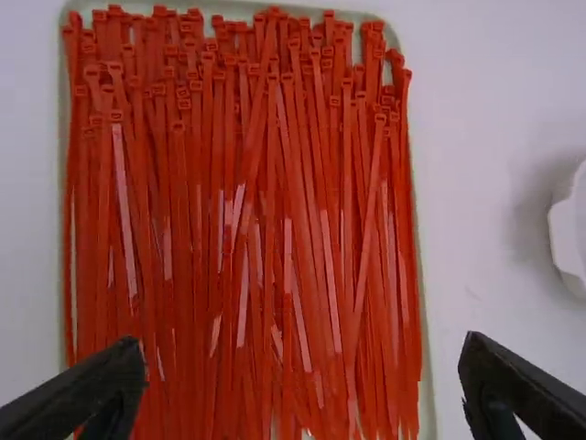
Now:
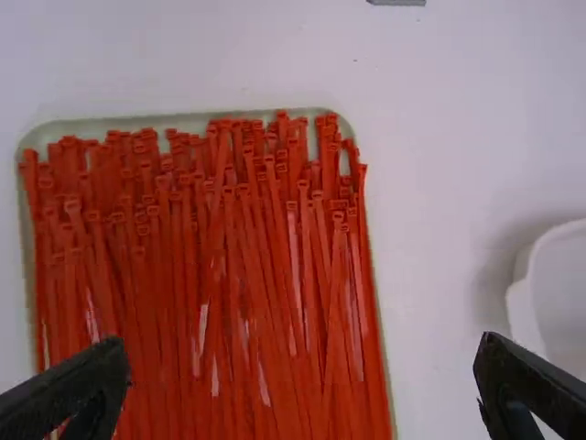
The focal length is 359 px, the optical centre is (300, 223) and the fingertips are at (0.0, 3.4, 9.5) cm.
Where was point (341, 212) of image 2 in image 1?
[383, 115]
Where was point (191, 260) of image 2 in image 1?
[231, 142]
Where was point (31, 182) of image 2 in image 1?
[74, 47]
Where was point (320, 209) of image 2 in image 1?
[362, 110]
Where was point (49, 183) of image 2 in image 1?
[92, 48]
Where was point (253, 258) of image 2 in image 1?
[293, 148]
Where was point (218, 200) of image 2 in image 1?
[262, 85]
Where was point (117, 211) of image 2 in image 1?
[159, 82]
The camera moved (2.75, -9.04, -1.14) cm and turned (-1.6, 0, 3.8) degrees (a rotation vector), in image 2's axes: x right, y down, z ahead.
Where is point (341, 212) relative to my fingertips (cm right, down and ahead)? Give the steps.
Same point in image 1: (383, 115)
Lens distortion: small
Without the rotation = (383, 115) rotated by (1.6, 0, -3.8) degrees = (376, 99)
Parallax in y = 99 - 212 = -113 px
Pixels from centre = 99 - 223 = -124 px
Depth = (focal length * move down - pixels from centre * move ahead) / parallax = (359 * (-9.04) - (-124) * (-1.14)) / (-113) = (-3245.36 - 141.36) / (-113) = -3386.72 / (-113) = 30.0 cm
Right of the camera = (x - centre x) * depth / focal length = (341 - 300) * 30.0 / 359 = 3.4 cm
Down from the camera = (y - centre y) * depth / focal length = (212 - 223) * 30.0 / 359 = -0.9 cm
Offset = (right, down, depth) - fingertips = (3.4, -0.9, 30.0) - (0.0, 3.4, 9.5) = (3.4, -4.3, 20.5) cm
Would closing now pinch that exact spot? no
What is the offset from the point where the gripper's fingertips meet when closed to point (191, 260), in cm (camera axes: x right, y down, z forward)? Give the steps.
Same point in image 1: (231, 142)
Lens distortion: small
Without the rotation = (231, 142) rotated by (1.6, 0, -3.8) degrees = (225, 136)
Parallax in y = 136 - 260 = -124 px
Pixels from centre = 136 - 223 = -87 px
Depth = (focal length * move down - pixels from centre * move ahead) / parallax = (359 * (-9.04) - (-87) * (-1.14)) / (-124) = (-3245.36 - 99.18) / (-124) = -3344.54 / (-124) = 27.0 cm
Right of the camera = (x - centre x) * depth / focal length = (191 - 300) * 27.0 / 359 = -8.2 cm
Down from the camera = (y - centre y) * depth / focal length = (260 - 223) * 27.0 / 359 = 2.8 cm
Offset = (right, down, depth) - fingertips = (-8.2, 2.8, 27.0) - (0.0, 3.4, 9.5) = (-8.2, -0.6, 17.5) cm
Would closing now pinch that exact spot? no
